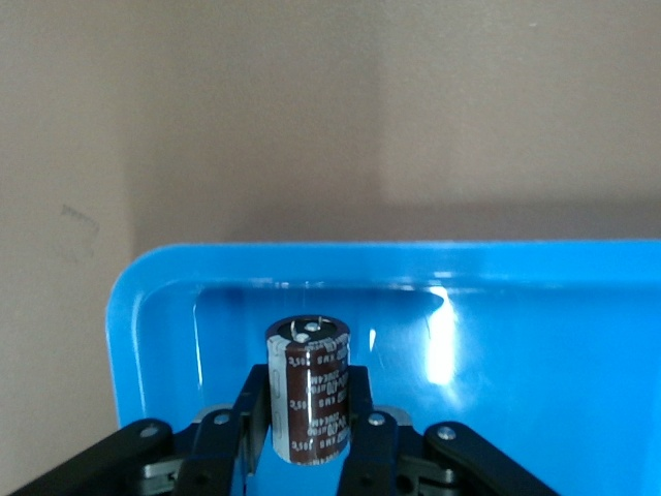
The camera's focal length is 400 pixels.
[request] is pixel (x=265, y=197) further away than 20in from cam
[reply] Nope
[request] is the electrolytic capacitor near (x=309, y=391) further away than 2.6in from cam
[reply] Yep
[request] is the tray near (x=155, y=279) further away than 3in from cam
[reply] Yep
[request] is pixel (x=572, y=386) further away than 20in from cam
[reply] Nope
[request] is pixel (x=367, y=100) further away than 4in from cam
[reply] Yep
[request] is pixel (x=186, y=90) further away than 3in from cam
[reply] Yep
